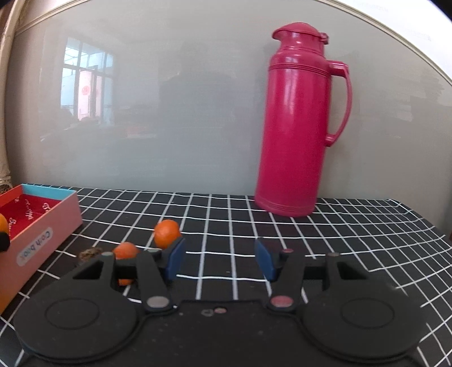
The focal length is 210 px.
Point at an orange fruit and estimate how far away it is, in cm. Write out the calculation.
Position in the image: (167, 231)
Edge pixels: (154, 242), (177, 222)
Size in pixels = √((177 - 154)² + (242 - 222)²) = 30 px
True size ≈ 4.0 cm
Depth = focal length · true size / size in pixels = 210 · 4.0 / 30 = 28.0 cm
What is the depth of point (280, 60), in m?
0.324
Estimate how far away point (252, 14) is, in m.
0.360
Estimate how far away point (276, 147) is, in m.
0.381
